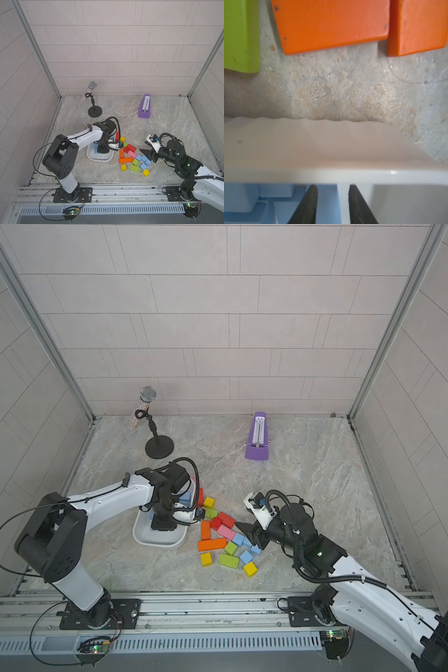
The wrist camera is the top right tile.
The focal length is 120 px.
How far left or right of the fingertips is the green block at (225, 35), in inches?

Probably 2.4 inches to the left.

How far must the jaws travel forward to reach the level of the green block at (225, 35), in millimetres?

19 millimetres forward.

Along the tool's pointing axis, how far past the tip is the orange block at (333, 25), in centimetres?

I'd say 2.1 centimetres.

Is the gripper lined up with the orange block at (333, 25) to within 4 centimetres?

no

